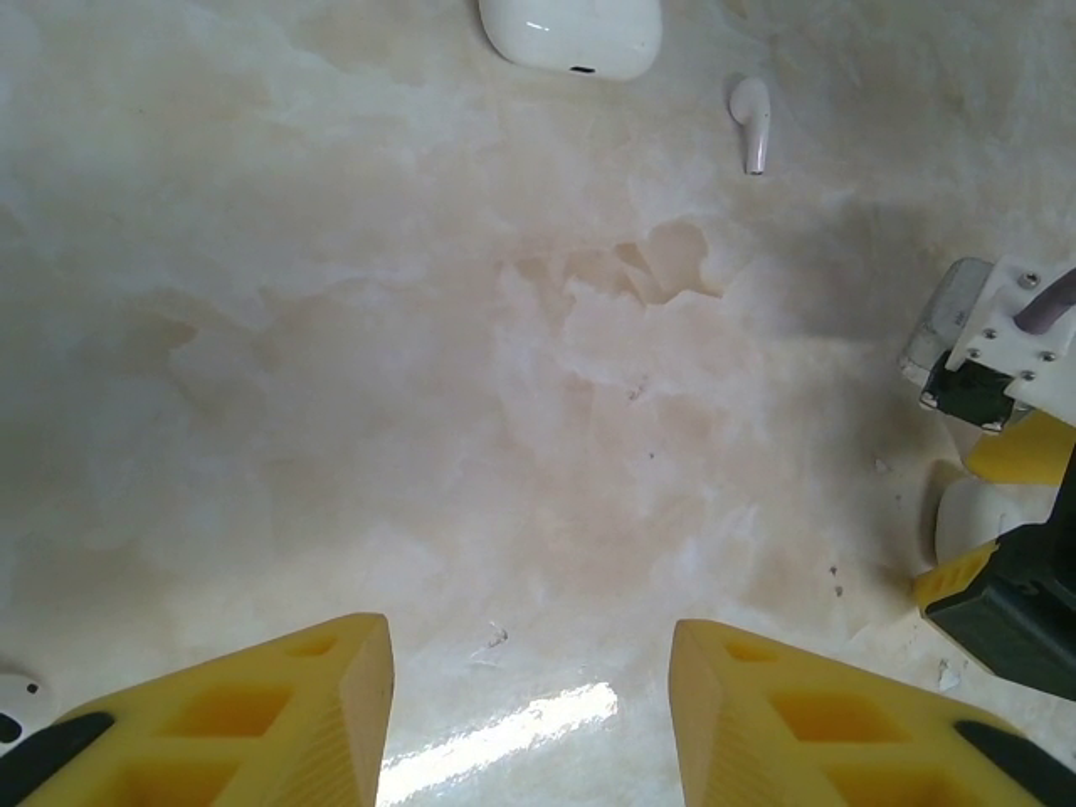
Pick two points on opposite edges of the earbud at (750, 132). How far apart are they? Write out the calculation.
Physical size ≈ 3.4 cm
Endpoints: (750, 78), (750, 174)
Apparent size = 174 - 78 = 96 px
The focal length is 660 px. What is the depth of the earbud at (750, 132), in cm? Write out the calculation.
Distance from the camera = focal length · physical size / apparent size = 660 · 3.4 / 96 = 23.4 cm
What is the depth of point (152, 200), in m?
0.143
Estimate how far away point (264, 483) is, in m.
0.150
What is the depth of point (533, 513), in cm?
18.4
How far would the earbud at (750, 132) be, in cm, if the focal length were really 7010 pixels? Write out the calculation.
Distance from the camera = focal length · physical size / apparent size = 7010 · 3.4 / 96 = 248.3 cm
